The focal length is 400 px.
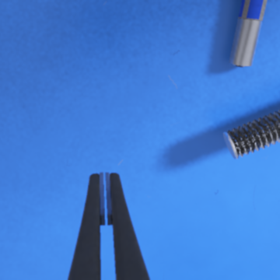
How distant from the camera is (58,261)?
0.31 meters

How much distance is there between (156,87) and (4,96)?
0.336 feet

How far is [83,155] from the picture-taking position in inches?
11.08

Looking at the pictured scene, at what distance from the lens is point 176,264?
1.064ft

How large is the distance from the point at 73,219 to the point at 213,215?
10.7 cm

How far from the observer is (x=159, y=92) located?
270 mm

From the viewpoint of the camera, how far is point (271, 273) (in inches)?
13.22

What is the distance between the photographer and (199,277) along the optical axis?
33.1 centimetres

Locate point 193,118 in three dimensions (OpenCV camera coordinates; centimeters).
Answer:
(3.7, -1.5, 27.9)

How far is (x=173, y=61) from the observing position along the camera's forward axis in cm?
26.3

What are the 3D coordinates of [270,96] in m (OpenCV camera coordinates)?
(0.088, -0.030, 0.279)

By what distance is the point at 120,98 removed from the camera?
26.9cm

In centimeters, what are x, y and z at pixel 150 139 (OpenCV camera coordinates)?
(0.7, -0.1, 28.2)

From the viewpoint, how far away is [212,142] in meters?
0.29
